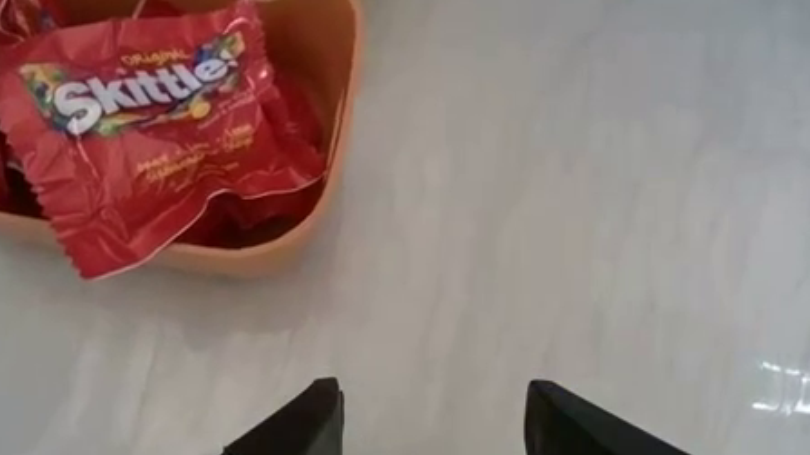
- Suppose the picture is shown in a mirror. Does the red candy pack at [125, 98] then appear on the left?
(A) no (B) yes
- (A) no
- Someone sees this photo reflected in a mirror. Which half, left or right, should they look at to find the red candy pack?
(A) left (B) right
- (B) right
